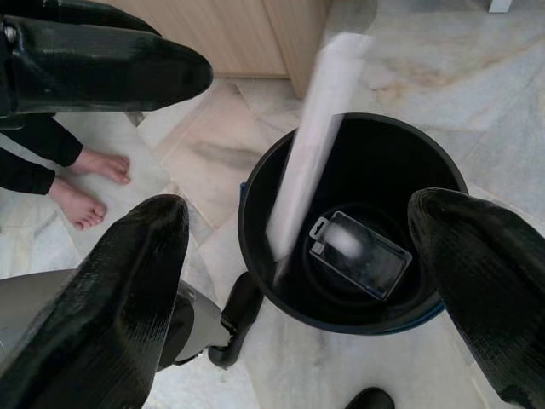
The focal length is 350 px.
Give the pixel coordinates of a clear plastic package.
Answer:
[358, 255]

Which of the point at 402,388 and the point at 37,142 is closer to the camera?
the point at 402,388

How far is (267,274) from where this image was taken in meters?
0.521

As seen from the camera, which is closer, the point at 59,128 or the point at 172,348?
the point at 172,348

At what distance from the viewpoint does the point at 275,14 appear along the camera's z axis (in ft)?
2.096

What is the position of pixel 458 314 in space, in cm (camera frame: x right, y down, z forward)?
(4.4, 2.7, 8.0)

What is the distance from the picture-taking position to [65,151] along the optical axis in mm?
902

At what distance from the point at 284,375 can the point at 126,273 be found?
2.242 feet

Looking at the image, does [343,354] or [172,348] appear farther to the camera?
[343,354]

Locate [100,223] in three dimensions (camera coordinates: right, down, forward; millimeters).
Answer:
(-450, 69, 917)

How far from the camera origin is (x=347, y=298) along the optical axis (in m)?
0.666

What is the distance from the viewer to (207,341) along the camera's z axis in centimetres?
48.1

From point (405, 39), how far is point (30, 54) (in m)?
0.902

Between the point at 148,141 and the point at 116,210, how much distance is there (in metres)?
0.204

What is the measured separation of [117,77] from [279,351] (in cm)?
66.2

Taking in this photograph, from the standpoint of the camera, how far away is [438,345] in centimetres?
60.8

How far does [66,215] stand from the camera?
926 millimetres

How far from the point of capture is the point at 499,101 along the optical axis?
0.715 metres
